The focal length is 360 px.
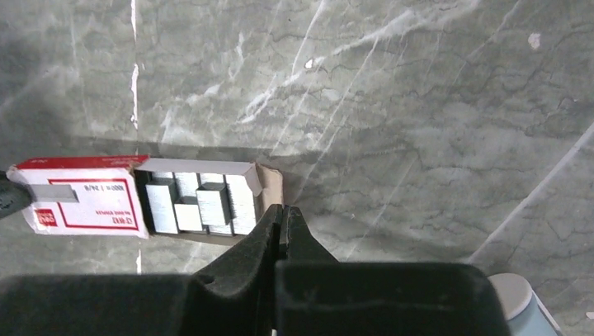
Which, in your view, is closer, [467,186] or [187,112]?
[467,186]

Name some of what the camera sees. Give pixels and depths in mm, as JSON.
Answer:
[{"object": "inner tray", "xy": [271, 185], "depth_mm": 162}]

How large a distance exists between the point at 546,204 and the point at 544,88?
1.69 inches

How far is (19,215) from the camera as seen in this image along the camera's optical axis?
22.3 centimetres

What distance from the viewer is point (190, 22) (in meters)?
0.155

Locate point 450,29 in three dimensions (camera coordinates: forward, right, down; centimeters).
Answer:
(12.7, 5.4, -4.9)

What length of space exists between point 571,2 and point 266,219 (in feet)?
0.402

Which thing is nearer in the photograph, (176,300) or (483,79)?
(176,300)

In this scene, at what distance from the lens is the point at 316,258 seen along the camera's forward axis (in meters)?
0.089

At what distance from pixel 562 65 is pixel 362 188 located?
0.270 feet

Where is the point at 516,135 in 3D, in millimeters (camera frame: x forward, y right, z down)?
(129, 80, -12)

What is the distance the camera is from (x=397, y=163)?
14.5 centimetres

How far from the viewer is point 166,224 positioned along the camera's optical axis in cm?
17.2

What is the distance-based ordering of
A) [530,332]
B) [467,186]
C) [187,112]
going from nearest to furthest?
[530,332] → [467,186] → [187,112]

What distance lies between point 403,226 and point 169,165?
0.358 ft

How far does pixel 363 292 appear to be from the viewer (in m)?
0.033

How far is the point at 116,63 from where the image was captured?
0.171 m

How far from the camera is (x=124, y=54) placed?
169 millimetres
